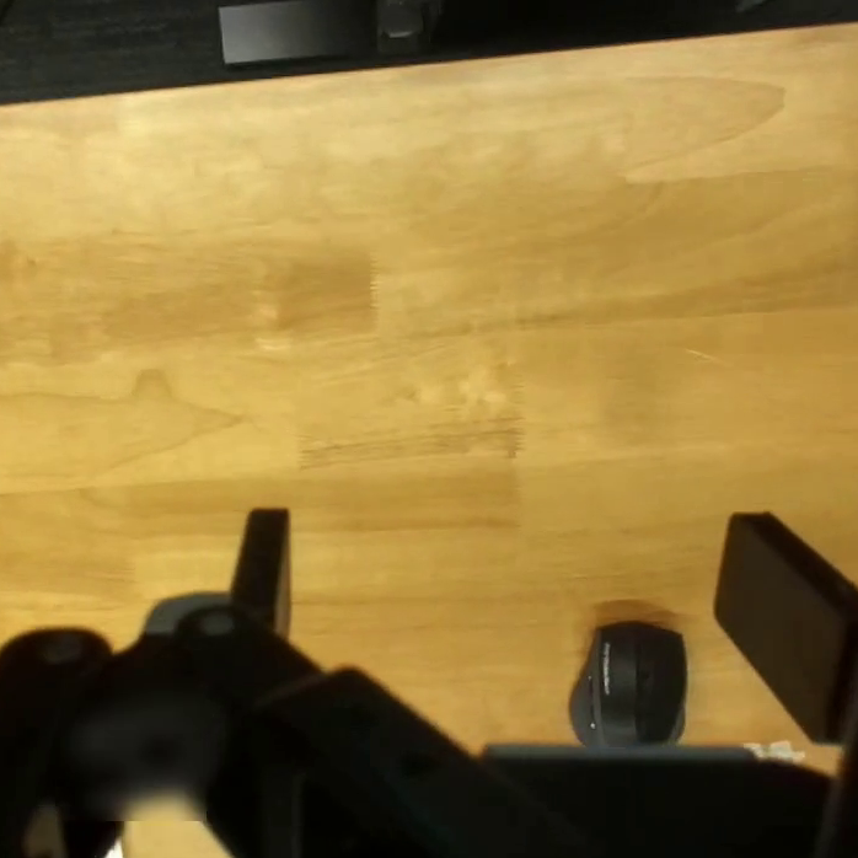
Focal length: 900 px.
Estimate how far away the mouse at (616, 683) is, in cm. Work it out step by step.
Actual size ≈ 6.8 cm
Edge pixels: (574, 683), (686, 683)
Size in pixels = 686 - 574 = 112 px
Distance = focal length · actual size / size in pixels = 900 · 6.8 / 112 = 54.6 cm
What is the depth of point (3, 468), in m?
0.57
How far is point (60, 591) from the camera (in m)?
0.58
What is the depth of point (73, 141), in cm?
51.9
